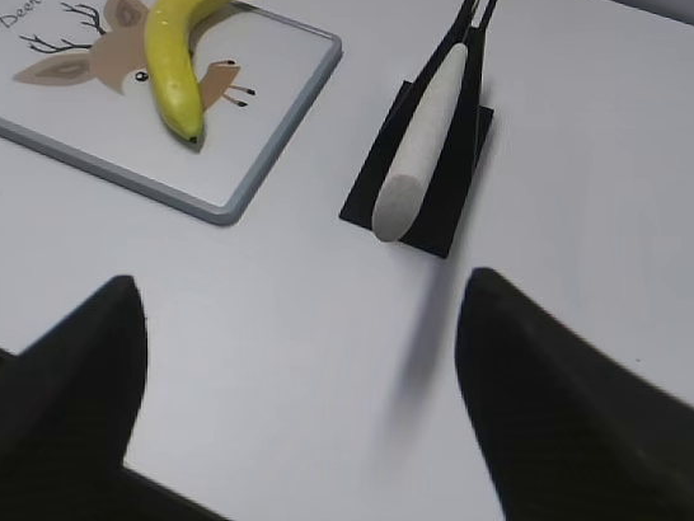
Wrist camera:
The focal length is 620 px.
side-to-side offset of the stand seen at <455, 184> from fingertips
right: 4.5 in

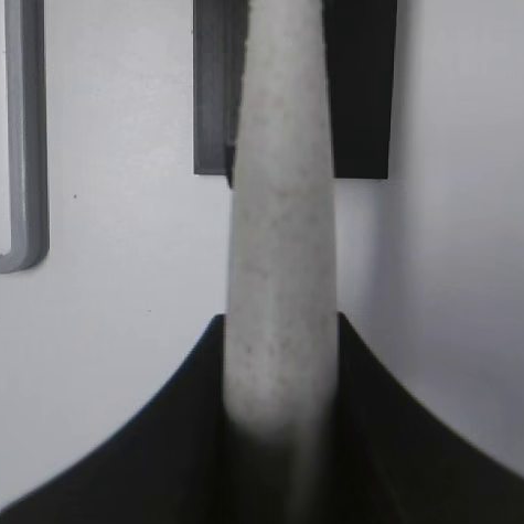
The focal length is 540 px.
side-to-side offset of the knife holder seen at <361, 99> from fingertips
right: 1.3 in

